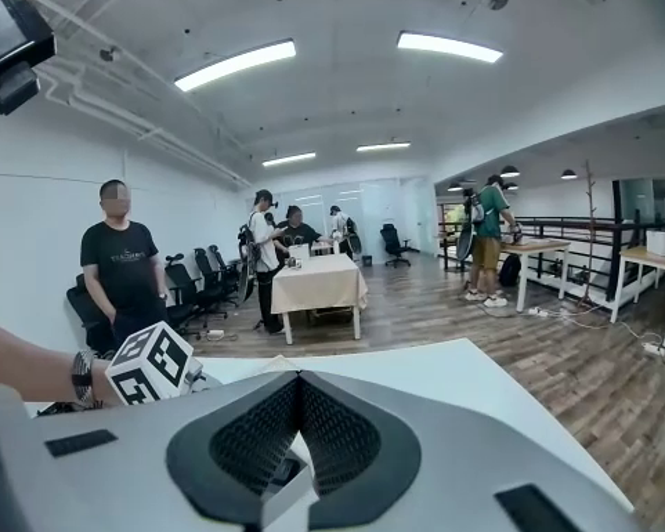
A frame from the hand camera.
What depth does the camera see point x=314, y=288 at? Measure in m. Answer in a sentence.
Measured from the camera, point x=314, y=288 is 1.9m away.

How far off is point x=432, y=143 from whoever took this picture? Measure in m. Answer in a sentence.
The estimated depth of point x=432, y=143 from the camera is 5.0m.

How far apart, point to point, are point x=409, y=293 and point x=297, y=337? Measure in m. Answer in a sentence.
The distance from point x=409, y=293 to point x=297, y=337 is 1.9m.

